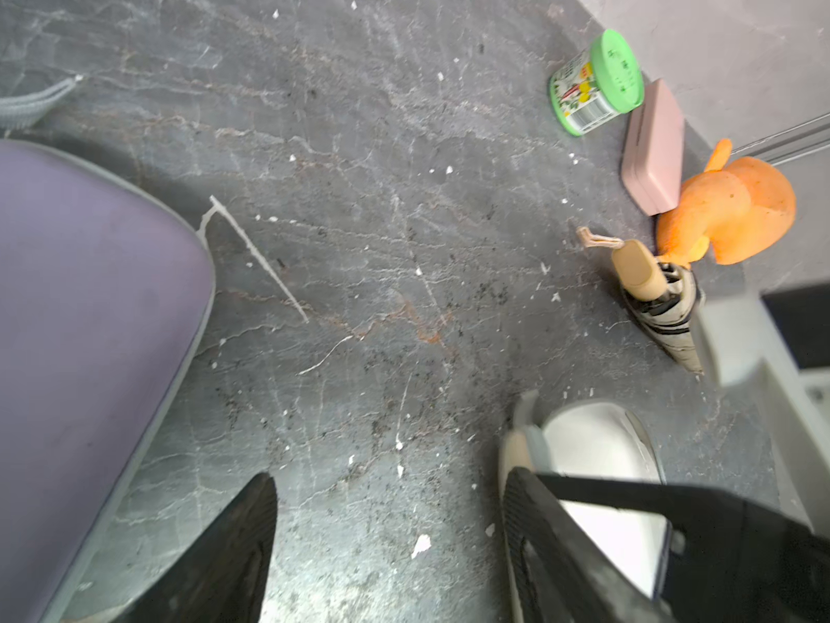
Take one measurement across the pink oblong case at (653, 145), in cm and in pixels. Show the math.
Physical size ≈ 16.1 cm
Opposite edges: (649, 215), (657, 80)
Size in pixels = sqrt((657 - 649)^2 + (215 - 80)^2) = 135 px
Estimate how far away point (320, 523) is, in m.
0.16
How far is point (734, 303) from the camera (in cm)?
13.9
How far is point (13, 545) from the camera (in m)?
0.09
